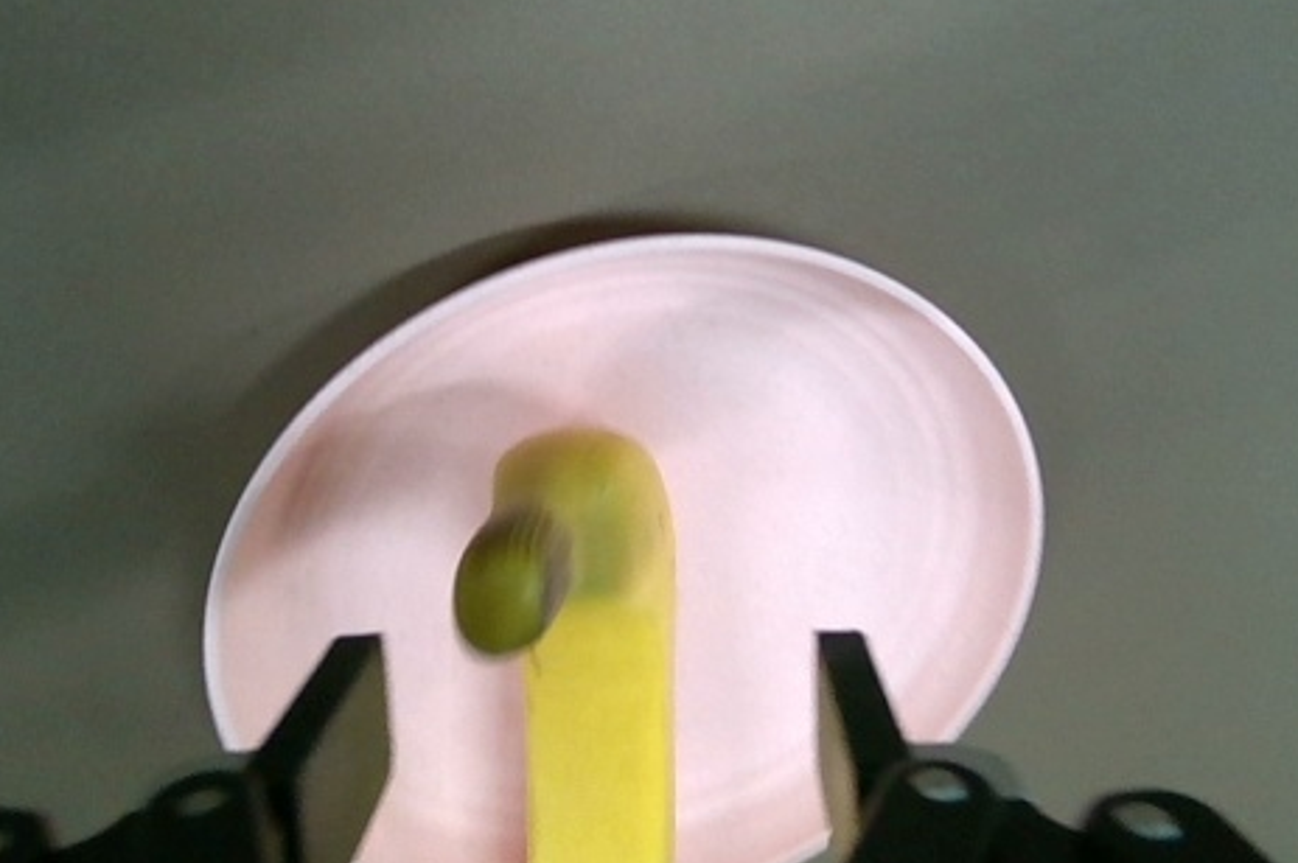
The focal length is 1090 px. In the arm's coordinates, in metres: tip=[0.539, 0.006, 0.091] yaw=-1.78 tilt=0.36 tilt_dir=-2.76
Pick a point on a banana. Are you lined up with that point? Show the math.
Banana: at (567, 575)
Where the gripper would land: (564, 524)
Error right in the image ≈ -0.003 m
Error up in the image ≈ 0.008 m (measured in the arm's xy plane; from this camera angle, the point appears below the landing spot)
Image right, in the arm's axes = (cos(yaw), sin(yaw)) = (cos(-1.78), sin(-1.78)) = (-0.208, -0.978)
Image up, in the arm's axes = (-sin(yaw), cos(yaw)) = (0.978, -0.208)
Move = error right × image right + error up × image up = -0.003 × (-0.208, -0.978) + 0.008 × (0.978, -0.208) = (0.008, 0.001) m
Goal = tip + move = (0.539, 0.006) + (0.008, 0.001) = (0.547, 0.007) m
Distance to move = √(0.008² + 0.001²) = 0.008 m
Lined up (within 0.02 m)? 0.008 < 0.02, so yes
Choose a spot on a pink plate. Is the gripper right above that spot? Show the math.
Pink plate: at (836, 435)
Where the gripper would land: (564, 524)
Error right in the image ≈ 0.069 m
Error up in the image ≈ -0.016 m (measured in the arm's xy plane; from this camera angle, the point appears above the landing spot)
Image right, in the arm's axes = (cos(yaw), sin(yaw)) = (cos(-1.78), sin(-1.78)) = (-0.208, -0.978)
Image up, in the arm's axes = (-sin(yaw), cos(yaw)) = (0.978, -0.208)
Move = error right × image right + error up × image up = 0.069 × (-0.208, -0.978) + (-0.016) × (0.978, -0.208) = (-0.030, -0.064) m
Goal = tip + move = (0.539, 0.006) + (-0.030, -0.064) = (0.509, -0.058) m
Distance to move = √((-0.030)² + (-0.064)²) = 0.071 m
Lined up (within 0.02 m)? 0.071 ≥ 0.02, so no
